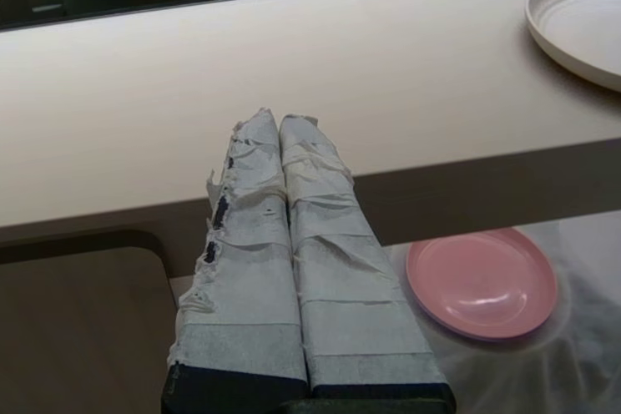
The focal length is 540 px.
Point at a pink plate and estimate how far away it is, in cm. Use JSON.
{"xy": [482, 275], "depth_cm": 75.2}
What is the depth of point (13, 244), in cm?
37.5
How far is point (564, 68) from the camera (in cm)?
42.6
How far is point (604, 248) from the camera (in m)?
0.78
